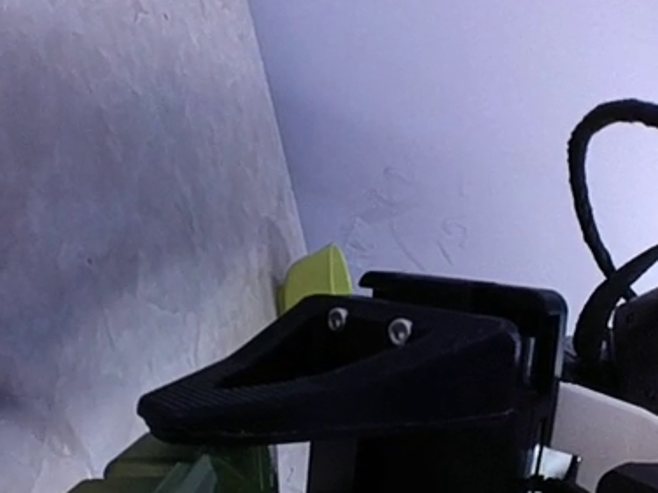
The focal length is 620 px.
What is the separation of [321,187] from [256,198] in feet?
0.799

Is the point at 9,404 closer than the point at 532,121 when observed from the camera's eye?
Yes

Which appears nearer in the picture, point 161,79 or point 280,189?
point 161,79

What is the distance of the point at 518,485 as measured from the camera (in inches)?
5.51

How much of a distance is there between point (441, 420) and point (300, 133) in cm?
63.6

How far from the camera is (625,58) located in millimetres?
669

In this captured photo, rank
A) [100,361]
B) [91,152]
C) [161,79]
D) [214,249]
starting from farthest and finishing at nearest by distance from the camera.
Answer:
[214,249] > [161,79] > [91,152] > [100,361]

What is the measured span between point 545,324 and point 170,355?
19.8 cm

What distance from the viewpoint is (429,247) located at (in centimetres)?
74.4

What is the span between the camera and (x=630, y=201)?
2.288ft

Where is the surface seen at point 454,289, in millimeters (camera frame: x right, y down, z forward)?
(34, 11, 167)

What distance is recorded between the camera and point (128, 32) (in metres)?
0.317

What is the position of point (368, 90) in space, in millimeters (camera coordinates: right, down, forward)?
(48, -185, 717)

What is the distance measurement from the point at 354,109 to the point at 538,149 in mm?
222

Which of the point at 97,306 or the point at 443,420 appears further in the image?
the point at 97,306

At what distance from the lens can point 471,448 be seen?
145mm

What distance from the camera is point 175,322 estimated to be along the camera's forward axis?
30.7 cm

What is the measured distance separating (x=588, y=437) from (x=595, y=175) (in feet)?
2.032

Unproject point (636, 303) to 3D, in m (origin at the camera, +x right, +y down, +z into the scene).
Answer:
(0.109, 0.017, 0.200)

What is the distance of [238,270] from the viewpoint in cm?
42.6

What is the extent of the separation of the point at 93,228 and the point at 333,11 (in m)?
0.544

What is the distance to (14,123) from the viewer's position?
0.202m

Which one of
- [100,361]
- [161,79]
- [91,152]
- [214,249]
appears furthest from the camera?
[214,249]
